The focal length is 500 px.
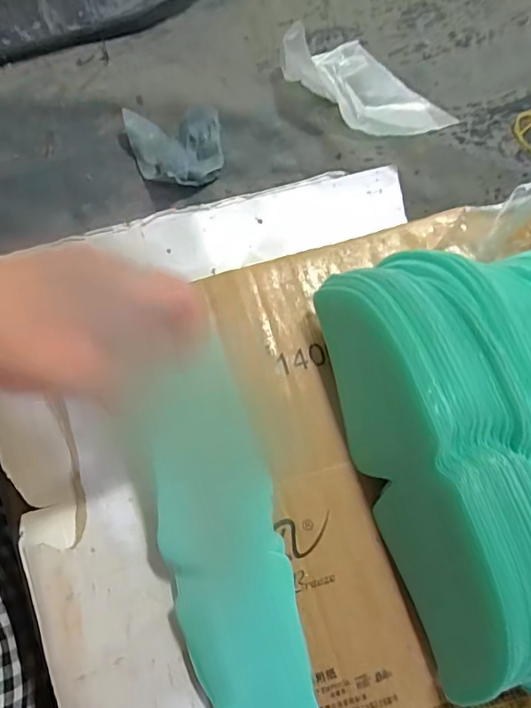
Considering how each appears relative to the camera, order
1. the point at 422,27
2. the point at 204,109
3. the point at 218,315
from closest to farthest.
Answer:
the point at 218,315 → the point at 204,109 → the point at 422,27

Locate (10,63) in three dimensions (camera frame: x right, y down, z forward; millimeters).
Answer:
(-183, -202, 376)

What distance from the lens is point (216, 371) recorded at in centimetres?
29.1

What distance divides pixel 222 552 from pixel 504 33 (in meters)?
0.44

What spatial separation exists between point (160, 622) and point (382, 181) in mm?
326

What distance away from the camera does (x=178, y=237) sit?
348mm

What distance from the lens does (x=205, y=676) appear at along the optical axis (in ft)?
0.82

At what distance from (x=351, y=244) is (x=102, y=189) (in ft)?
0.57

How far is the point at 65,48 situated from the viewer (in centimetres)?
38.4

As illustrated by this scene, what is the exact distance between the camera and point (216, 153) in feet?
1.21

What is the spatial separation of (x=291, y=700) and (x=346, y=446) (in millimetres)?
148

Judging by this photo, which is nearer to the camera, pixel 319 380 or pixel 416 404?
pixel 416 404

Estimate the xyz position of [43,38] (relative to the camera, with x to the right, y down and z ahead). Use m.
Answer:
(-0.162, -0.223, 0.387)

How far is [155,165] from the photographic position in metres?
0.36

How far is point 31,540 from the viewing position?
0.873ft

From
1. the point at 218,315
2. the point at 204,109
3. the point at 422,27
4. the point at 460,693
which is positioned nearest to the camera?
the point at 460,693

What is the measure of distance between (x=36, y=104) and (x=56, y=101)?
1.4cm

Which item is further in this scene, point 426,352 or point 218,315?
point 218,315

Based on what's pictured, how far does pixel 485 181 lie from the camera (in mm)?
389

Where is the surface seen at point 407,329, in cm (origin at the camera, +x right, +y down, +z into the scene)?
(7.3, -1.0, 27.4)

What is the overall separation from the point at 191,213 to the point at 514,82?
0.844 feet

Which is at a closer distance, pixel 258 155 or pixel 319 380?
pixel 319 380

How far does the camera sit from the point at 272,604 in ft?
0.87
